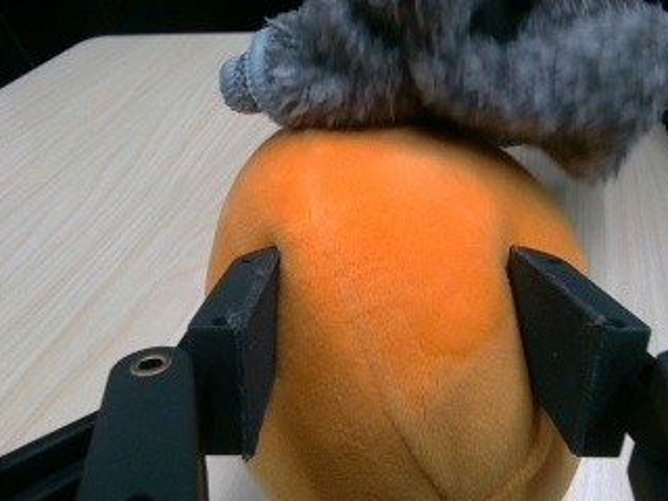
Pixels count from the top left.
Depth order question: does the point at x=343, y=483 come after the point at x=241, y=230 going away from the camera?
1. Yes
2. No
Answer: 2. No
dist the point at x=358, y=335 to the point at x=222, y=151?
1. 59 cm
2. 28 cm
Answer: 2. 28 cm
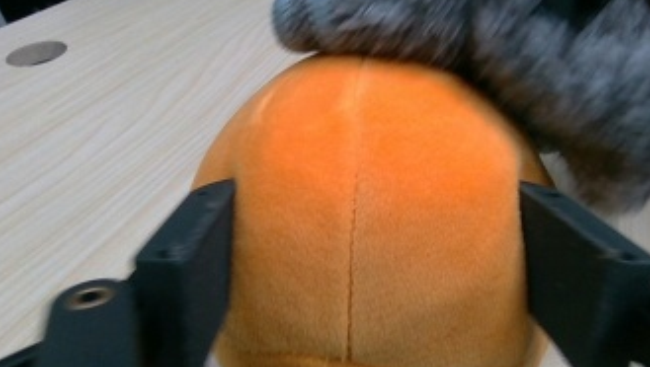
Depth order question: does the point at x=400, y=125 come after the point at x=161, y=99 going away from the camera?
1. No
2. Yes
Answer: 1. No
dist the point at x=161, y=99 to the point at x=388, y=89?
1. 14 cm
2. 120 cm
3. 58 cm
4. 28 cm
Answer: 4. 28 cm
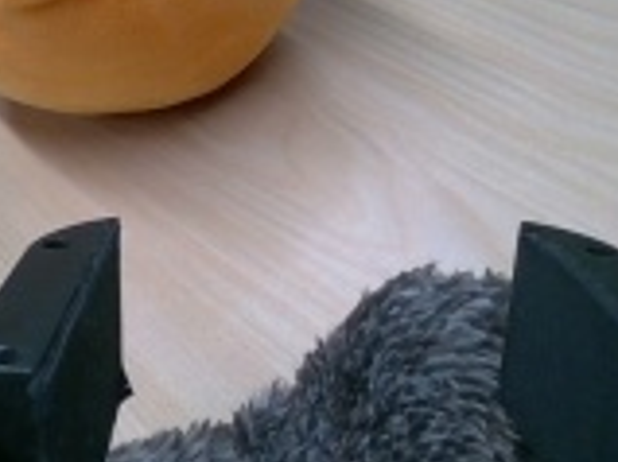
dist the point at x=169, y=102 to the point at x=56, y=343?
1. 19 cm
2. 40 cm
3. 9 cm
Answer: 1. 19 cm
